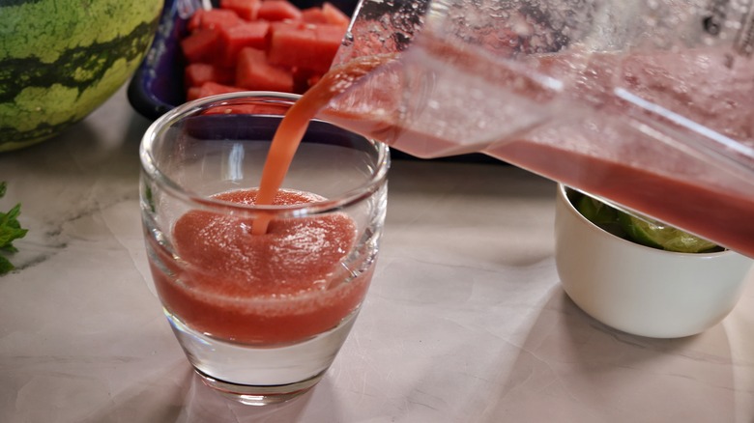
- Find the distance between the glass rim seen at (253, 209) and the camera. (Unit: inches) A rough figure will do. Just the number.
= 16
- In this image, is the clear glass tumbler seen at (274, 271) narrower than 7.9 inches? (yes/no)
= Yes.
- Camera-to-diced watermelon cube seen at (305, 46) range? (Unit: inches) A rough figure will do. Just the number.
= 26
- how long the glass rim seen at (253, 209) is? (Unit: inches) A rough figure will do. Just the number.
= 3
